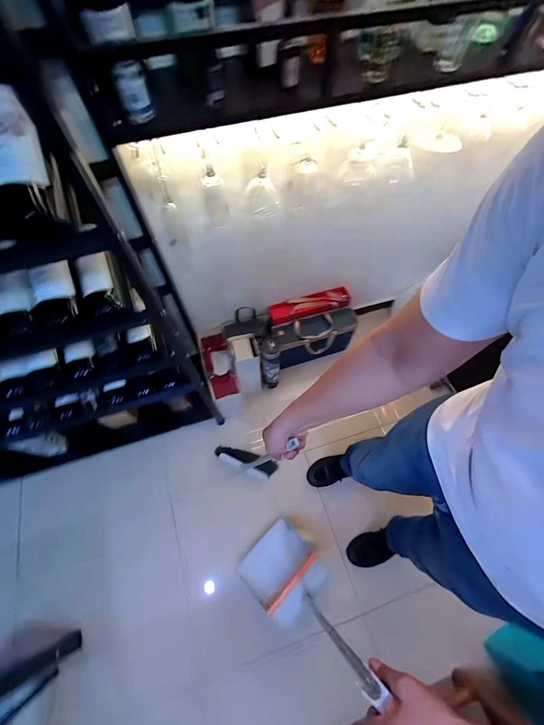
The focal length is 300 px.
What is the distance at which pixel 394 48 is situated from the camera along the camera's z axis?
542mm

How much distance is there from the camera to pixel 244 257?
101.6cm

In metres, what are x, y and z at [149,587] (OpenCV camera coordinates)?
(-0.501, 0.925, 1.224)

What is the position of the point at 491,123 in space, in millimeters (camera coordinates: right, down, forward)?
(561, -611, 764)

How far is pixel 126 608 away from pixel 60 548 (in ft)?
1.18

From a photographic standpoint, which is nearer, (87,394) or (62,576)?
(87,394)

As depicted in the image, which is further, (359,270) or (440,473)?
(359,270)

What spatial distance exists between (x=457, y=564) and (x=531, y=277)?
0.57 meters

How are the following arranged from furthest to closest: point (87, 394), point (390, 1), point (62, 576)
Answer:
1. point (62, 576)
2. point (87, 394)
3. point (390, 1)

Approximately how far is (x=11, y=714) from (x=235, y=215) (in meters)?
1.62

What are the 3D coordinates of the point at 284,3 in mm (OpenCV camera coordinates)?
(21, -586, 487)

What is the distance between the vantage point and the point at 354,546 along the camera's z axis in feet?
3.90

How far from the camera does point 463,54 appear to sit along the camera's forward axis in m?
0.56

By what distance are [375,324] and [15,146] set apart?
5.280 feet

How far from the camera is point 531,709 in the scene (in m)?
0.94

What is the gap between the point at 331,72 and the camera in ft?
1.88

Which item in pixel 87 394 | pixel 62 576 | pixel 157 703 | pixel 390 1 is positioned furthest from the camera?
pixel 62 576

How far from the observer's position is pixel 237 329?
1392 mm

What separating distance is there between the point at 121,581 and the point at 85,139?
149.8cm

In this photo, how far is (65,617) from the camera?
3.632 ft

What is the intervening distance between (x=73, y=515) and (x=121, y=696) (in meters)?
0.64

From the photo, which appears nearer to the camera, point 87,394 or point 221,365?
point 87,394

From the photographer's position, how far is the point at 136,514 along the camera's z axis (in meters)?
1.32
